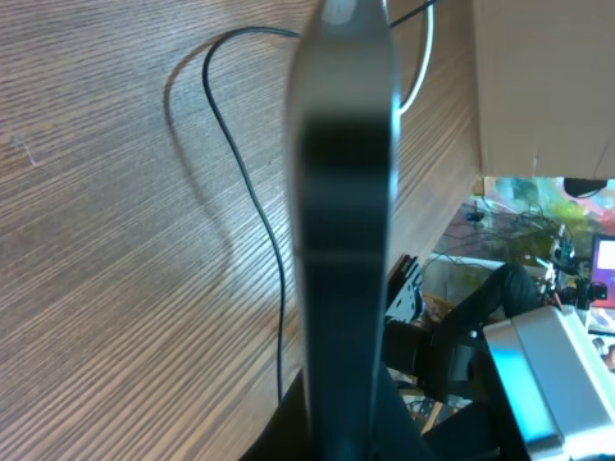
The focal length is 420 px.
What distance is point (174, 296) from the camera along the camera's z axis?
1.062 feet

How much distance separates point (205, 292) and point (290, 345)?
5.25 inches

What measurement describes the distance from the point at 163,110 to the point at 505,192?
2.529 meters

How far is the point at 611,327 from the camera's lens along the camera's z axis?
7.831ft

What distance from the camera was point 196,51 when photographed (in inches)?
12.28

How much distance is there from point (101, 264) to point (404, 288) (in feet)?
1.337

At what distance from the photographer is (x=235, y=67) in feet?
1.117

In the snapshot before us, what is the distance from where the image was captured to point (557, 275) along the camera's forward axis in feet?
6.632

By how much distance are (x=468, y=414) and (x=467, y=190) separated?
0.738 m

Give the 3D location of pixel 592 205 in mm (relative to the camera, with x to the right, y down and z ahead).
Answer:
(1618, -142, 2207)

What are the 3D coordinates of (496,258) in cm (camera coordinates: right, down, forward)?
(112.9, 16.5, 238.5)

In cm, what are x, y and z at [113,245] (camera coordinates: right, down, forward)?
(-12.6, 1.0, 28.3)

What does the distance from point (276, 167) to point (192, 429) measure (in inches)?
9.36

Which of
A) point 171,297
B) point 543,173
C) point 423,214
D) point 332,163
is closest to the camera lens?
point 332,163

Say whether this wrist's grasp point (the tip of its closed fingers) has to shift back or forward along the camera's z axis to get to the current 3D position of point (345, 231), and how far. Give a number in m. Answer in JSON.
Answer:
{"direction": "back", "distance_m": 0.051}

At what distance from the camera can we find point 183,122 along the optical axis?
1.020ft

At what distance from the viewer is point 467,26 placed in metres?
0.718

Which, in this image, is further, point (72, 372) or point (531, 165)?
point (531, 165)

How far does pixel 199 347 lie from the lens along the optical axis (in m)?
0.349

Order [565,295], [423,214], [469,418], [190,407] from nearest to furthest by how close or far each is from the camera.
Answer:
[469,418] < [190,407] < [423,214] < [565,295]

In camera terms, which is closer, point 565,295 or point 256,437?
point 256,437

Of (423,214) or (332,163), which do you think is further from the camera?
(423,214)

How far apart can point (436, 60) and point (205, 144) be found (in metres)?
0.461

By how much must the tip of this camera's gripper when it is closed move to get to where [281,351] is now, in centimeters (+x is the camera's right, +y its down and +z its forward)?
(-3.4, 8.9, 33.2)

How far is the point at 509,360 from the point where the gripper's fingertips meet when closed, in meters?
0.058

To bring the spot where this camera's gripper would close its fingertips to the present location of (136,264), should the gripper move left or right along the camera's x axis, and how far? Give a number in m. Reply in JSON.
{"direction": "left", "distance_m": 0.125}

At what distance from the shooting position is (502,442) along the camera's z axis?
0.493ft
